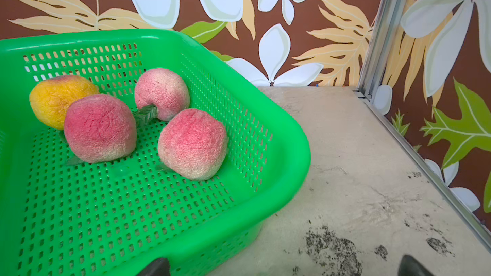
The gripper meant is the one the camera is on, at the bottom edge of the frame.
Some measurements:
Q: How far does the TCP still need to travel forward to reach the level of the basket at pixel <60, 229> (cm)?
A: 8.4 centimetres
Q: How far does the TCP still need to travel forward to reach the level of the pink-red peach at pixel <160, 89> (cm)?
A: 23.5 centimetres
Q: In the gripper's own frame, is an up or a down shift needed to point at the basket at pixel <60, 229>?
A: Down
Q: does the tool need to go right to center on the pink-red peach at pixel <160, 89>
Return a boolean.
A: False
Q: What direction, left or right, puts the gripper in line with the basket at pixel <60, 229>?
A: Left
